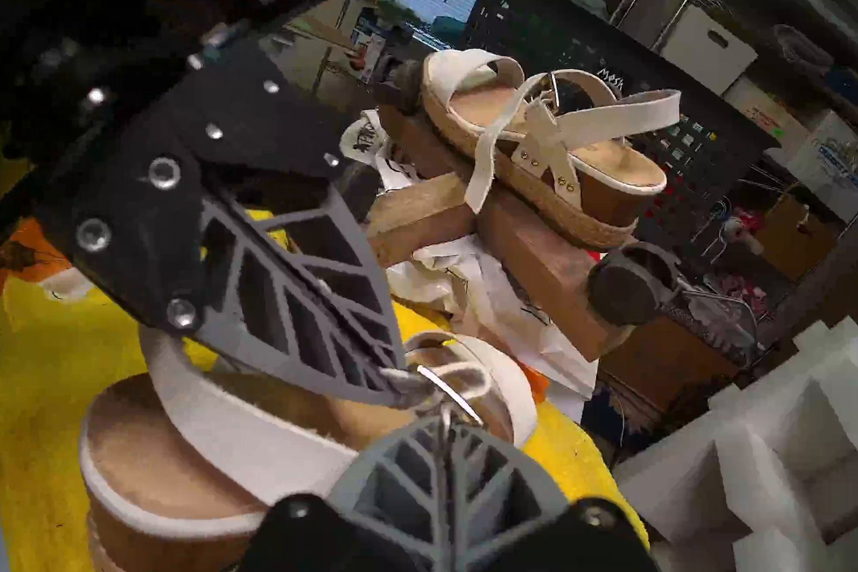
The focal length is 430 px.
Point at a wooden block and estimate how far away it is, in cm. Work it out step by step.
Pixel: (429, 212)
Endpoints: (407, 187), (428, 245)
Size in the image = √((428 − 407)² + (245 − 187)²) = 62 px
Real size ≈ 4.7 cm
Distance = focal length × real size / size in the image = 430 × 4.7 / 62 = 32.6 cm
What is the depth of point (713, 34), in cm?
146.6
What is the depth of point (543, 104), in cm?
25.5
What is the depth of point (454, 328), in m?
0.37
